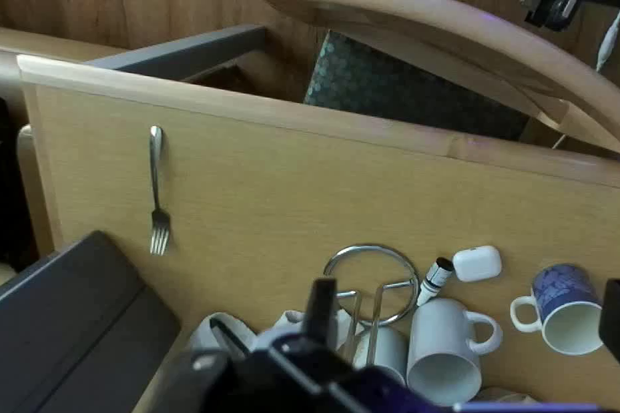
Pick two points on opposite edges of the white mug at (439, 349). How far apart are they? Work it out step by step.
Physical size ≈ 10.0 cm
Edges: (410, 336), (479, 367)
Size in the image = √((479 - 410)² + (367 - 336)²) = 76 px
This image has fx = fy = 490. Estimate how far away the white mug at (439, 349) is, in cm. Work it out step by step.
Distance from the camera = focal length · physical size / size in the image = 490 · 10.0 / 76 = 64.5 cm
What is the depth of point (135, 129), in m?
0.596
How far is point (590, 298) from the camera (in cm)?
57.5
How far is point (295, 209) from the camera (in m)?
0.638
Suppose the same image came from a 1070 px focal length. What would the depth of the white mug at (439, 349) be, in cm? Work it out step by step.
Distance from the camera = focal length · physical size / size in the image = 1070 · 10.0 / 76 = 140.8 cm
